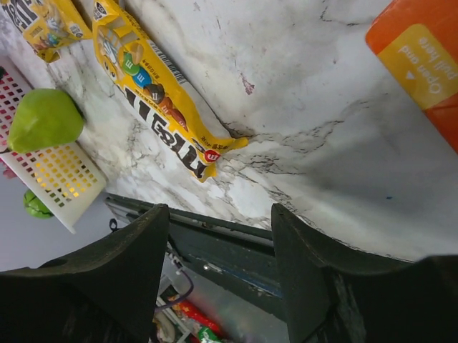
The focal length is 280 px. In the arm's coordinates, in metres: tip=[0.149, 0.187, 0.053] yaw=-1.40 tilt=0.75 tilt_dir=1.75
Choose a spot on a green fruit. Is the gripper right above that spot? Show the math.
Green fruit: pixel (43, 118)
Where the gripper would land: (267, 166)
Offset right in the picture ≈ -0.286 m
Offset up in the picture ≈ -0.085 m, ignoring height (the point only appears above the landing spot because of the viewpoint)
Picture right, in the arm's axes = (cos(yaw), sin(yaw)) = (cos(-1.40), sin(-1.40)) = (0.170, -0.985)
Picture up, in the arm's axes = (-sin(yaw), cos(yaw)) = (0.985, 0.170)
Move = offset right * picture right + offset up * picture up = -0.286 * (0.170, -0.985) + (-0.085) * (0.985, 0.170) = (-0.132, 0.267) m
Goal = tip + move = (0.149, 0.187) + (-0.132, 0.267) = (0.017, 0.454) m
Length of the move = sqrt((-0.132)^2 + 0.267^2) = 0.298 m
Lined up (within 0.02 m)? 0.298 >= 0.02, so no
